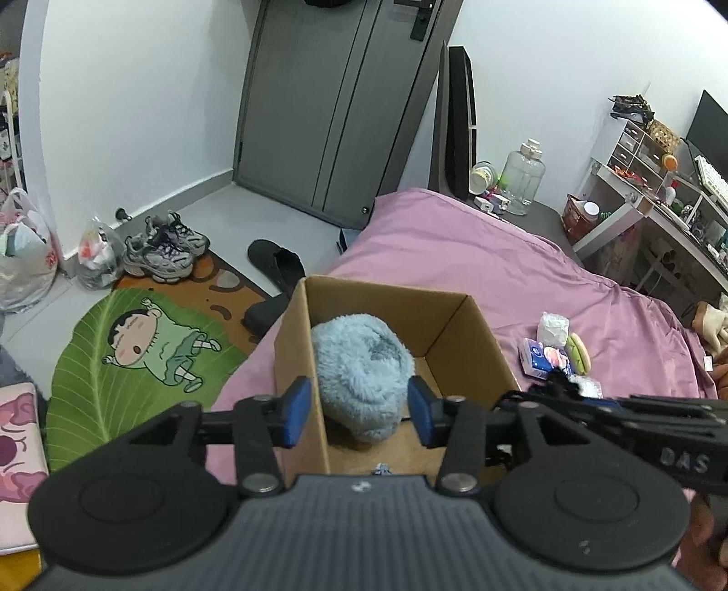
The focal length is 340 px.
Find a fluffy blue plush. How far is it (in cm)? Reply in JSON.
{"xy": [365, 368], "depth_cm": 23.5}
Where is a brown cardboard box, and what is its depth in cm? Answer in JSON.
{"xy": [443, 329], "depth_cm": 33.0}
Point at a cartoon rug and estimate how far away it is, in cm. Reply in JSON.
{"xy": [153, 348], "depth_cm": 77.0}
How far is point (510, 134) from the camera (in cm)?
100.2
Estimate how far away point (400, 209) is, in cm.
60.4
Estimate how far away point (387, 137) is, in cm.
116.7
